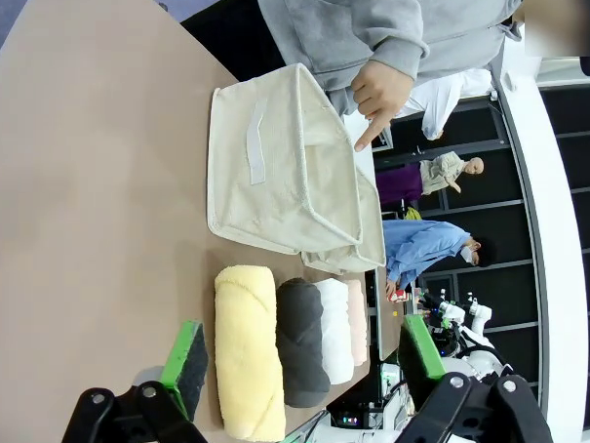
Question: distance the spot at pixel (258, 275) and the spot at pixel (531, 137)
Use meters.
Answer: 4.673 meters

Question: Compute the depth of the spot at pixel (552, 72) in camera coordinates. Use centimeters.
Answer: 356.4 centimeters

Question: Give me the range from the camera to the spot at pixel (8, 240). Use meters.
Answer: 0.198 meters

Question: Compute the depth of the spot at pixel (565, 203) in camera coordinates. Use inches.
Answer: 131.9 inches

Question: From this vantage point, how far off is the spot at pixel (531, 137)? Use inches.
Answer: 147.0 inches

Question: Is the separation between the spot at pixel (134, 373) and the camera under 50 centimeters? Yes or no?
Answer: yes

